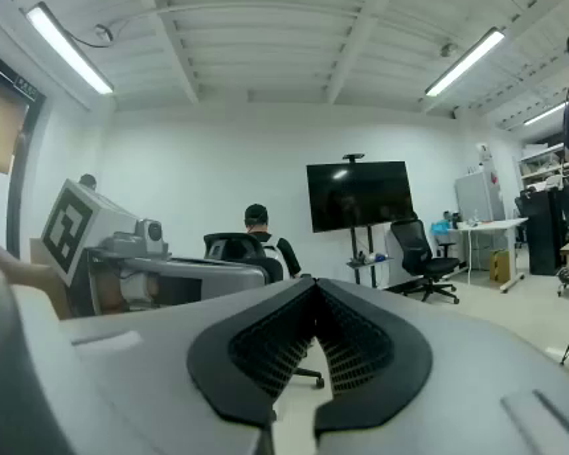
Tell me if the surface at (204,65) is beyond 4 m from the camera.
No
I'd like to know the distance between the surface at (244,103) and the surface at (401,42). Reply in plain English.
They're about 2.20 m apart.
I'd like the distance from the camera to the surface at (449,39). Reply in plain English.
Looks like 1.15 m.
Relative to the camera, is the surface at (244,103) nearer than the surface at (474,32)?
No
